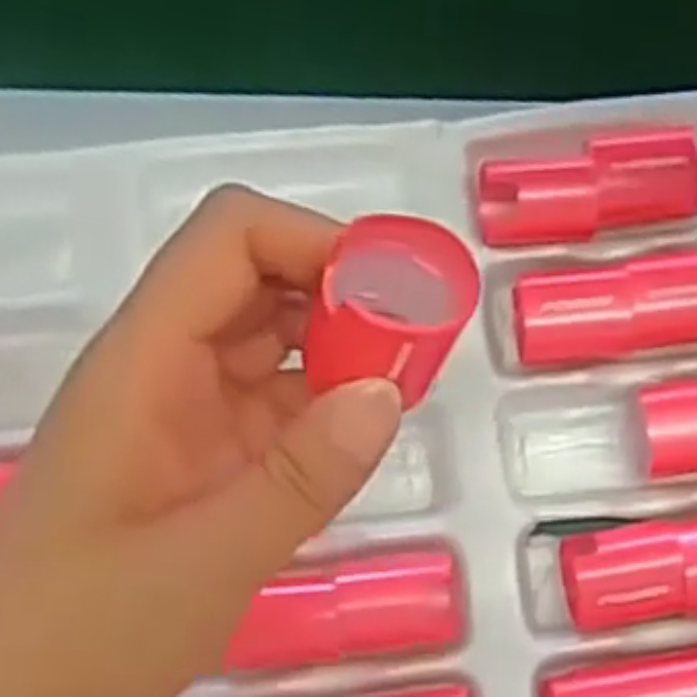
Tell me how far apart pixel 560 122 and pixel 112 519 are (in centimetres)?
23.7

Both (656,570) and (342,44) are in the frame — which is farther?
(342,44)

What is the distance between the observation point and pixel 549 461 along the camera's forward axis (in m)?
0.41

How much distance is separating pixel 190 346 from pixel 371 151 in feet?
0.60

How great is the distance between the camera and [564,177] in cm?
40.6

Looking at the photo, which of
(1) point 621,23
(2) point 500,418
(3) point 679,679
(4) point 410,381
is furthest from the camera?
(1) point 621,23

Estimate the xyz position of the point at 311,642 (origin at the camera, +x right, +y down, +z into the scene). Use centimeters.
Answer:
(-1.2, 9.4, 39.2)

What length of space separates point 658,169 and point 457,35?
0.62 meters

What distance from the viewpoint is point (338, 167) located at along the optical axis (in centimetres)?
44.4

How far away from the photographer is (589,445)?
414mm

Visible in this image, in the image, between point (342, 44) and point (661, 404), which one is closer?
point (661, 404)

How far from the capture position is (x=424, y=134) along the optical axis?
0.43 m

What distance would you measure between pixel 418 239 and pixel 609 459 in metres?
0.18

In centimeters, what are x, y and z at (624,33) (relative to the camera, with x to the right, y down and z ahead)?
(21.6, -24.3, 97.8)

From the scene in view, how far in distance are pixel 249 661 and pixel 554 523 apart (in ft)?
0.35

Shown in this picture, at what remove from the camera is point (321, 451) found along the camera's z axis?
0.26 metres

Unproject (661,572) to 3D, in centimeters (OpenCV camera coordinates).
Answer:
(9.9, 7.0, 37.7)

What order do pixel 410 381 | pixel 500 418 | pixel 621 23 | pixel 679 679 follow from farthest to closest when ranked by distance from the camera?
pixel 621 23
pixel 500 418
pixel 679 679
pixel 410 381

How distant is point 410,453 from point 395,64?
2.125ft

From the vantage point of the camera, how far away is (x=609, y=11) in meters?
0.98

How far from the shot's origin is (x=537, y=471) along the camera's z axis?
0.41 metres

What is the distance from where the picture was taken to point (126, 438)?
0.27 m
